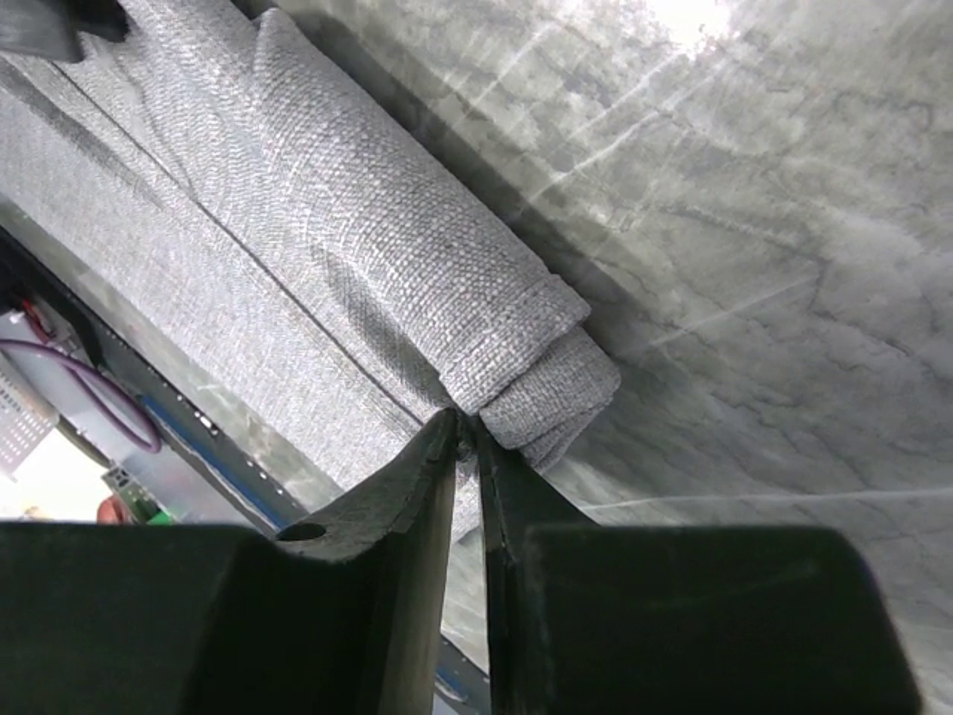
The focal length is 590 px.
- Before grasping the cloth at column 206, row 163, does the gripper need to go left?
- yes
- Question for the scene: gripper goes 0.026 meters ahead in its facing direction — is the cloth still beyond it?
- yes
